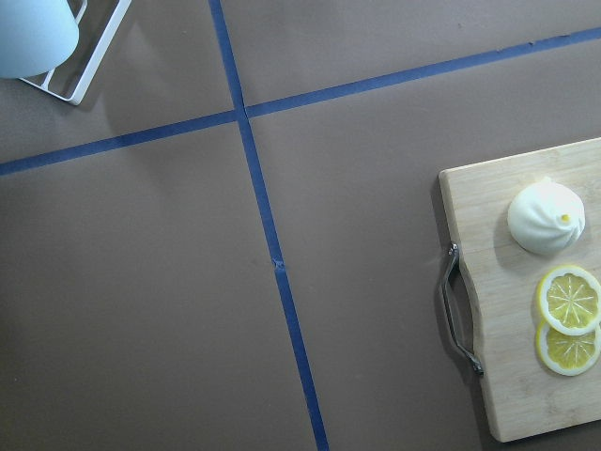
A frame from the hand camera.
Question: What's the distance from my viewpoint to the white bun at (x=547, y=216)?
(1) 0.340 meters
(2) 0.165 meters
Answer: 1

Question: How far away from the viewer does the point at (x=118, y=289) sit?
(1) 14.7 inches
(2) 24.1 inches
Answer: 1

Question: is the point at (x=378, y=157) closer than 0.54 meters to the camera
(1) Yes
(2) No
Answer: 1

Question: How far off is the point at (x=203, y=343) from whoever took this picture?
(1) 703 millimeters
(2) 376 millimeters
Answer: 2

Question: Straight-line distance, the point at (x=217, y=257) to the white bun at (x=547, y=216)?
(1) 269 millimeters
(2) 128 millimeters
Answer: 1

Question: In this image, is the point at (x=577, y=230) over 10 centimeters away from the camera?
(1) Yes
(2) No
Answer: 1

